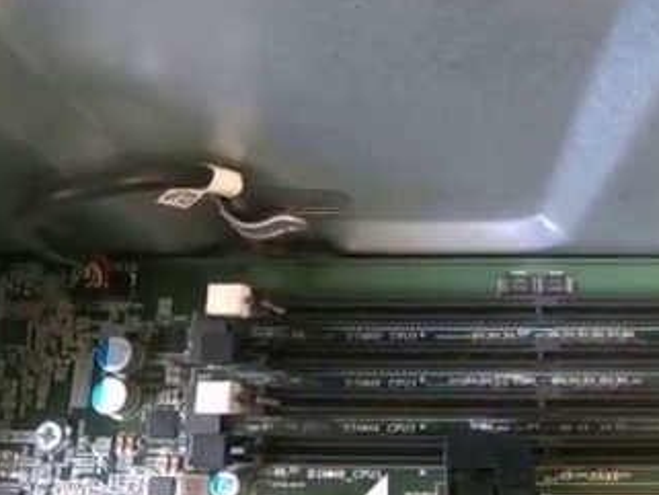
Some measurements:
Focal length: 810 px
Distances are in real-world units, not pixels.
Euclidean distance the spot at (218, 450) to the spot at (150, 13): 4 in
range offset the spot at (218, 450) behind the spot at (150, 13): 3 in
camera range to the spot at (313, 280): 8 in
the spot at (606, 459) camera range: 7 in
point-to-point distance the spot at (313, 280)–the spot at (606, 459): 3 in
